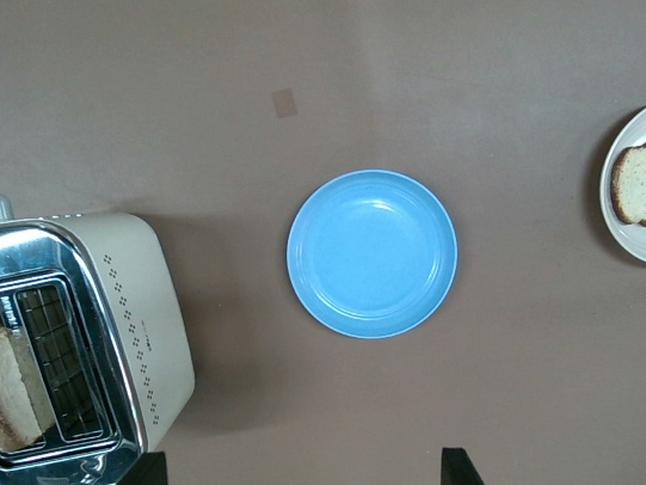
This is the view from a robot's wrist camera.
Along the gripper's pointing direction, how far is the fingertip plane from the toaster in centimetres? No need to be exact. Say it as you would aloud.
Twenty-two centimetres
does the gripper need to shift right to line up with the toaster
No
